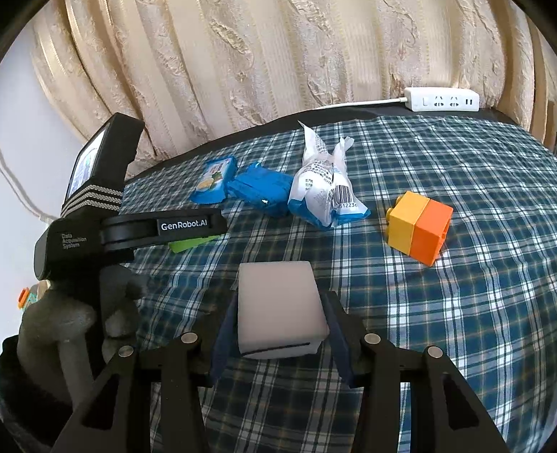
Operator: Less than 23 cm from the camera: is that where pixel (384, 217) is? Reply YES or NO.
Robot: YES
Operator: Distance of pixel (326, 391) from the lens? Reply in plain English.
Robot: 9.4 cm.
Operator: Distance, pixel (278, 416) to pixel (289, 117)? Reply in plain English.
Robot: About 47.3 cm, straight-line.
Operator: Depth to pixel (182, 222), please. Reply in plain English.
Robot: It's about 13.5 cm away.
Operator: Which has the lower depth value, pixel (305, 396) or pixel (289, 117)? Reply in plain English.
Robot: The closer one is pixel (305, 396).
